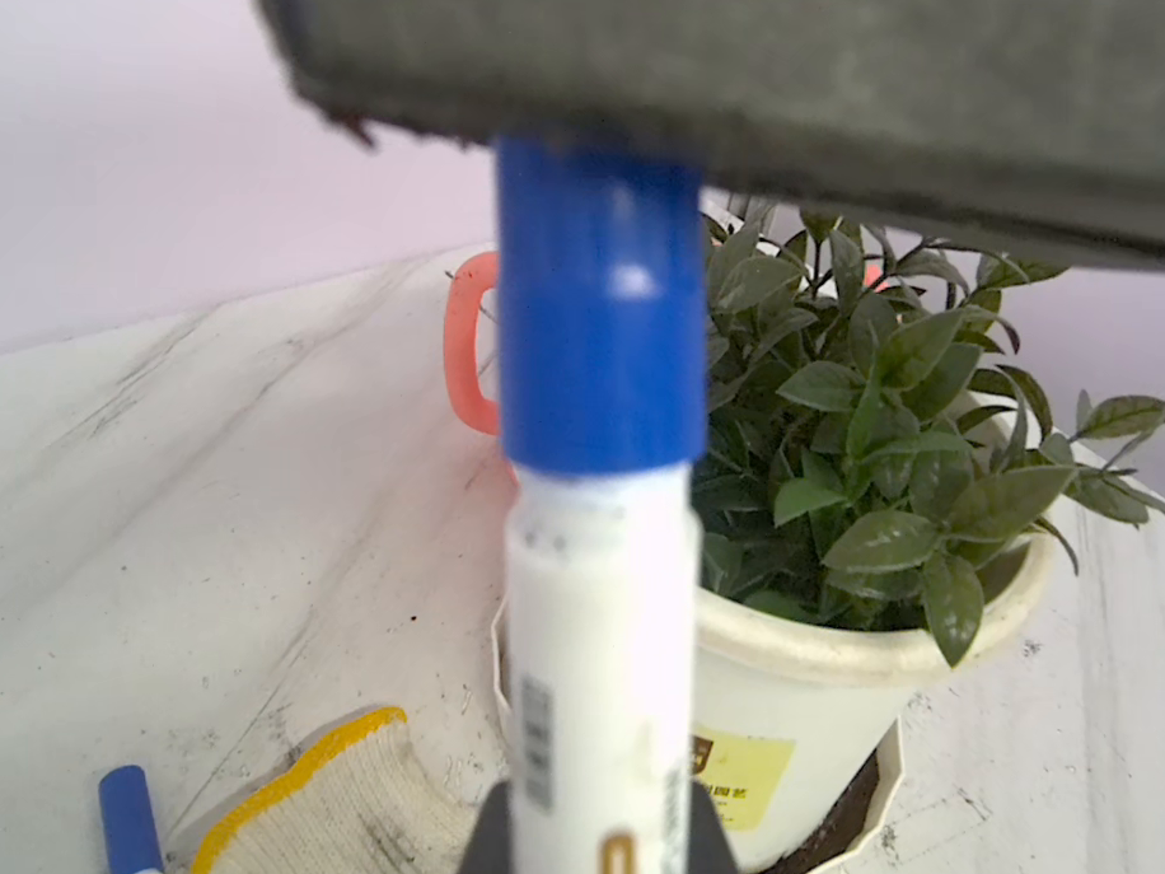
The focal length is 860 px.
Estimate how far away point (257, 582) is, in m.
0.35
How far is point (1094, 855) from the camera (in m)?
0.33
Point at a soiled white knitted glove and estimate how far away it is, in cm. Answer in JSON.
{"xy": [333, 854], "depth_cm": 26.8}
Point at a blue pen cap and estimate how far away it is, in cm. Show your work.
Location: (130, 832)
Edges: (116, 769), (137, 871)
Apparent span = √((137 − 116)² + (871 − 769)²) = 104 px
True span ≈ 3.0 cm
Depth = focal length × true span / apparent span = 860 × 3.0 / 104 = 24.8 cm
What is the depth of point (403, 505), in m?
0.40
